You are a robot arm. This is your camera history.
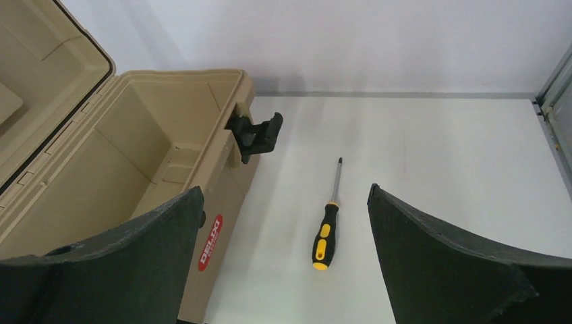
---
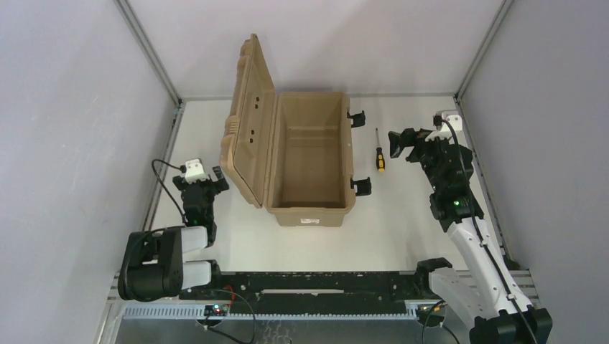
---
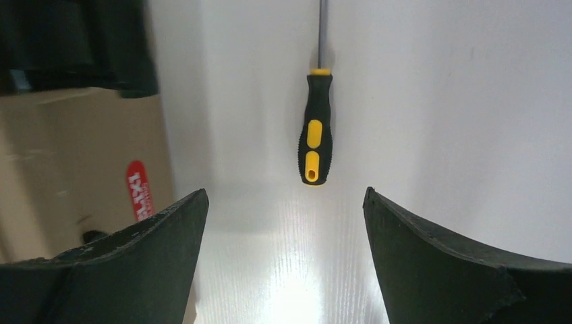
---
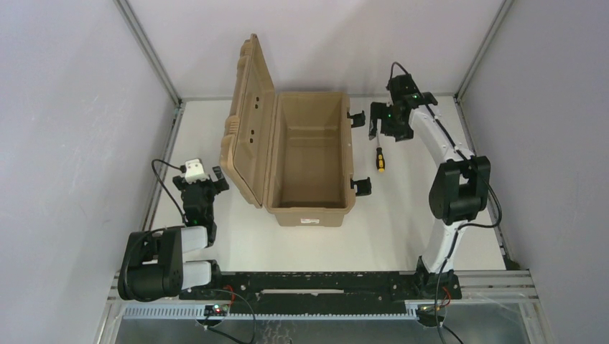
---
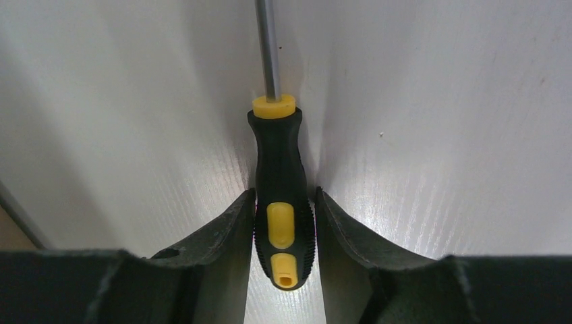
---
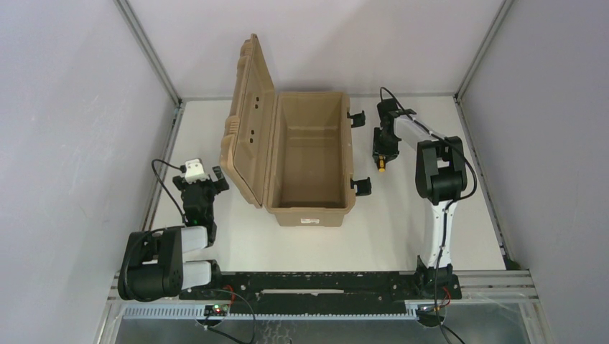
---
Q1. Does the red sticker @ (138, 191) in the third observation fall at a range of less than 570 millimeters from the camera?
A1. Yep.

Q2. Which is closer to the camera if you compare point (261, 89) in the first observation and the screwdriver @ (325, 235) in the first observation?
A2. Between the screwdriver @ (325, 235) in the first observation and point (261, 89) in the first observation, the nearer to the camera turns out to be the screwdriver @ (325, 235) in the first observation.

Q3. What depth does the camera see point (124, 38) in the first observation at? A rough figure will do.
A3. The distance between the lens and point (124, 38) in the first observation is 644 millimeters.

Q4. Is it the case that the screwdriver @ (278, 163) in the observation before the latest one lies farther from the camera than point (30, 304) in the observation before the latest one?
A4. Yep.

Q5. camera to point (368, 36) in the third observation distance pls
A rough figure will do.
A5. In camera coordinates, point (368, 36) in the third observation has a depth of 235 millimeters.

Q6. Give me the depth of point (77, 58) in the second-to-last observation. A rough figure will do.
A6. From the lens, point (77, 58) in the second-to-last observation is about 114 millimeters away.

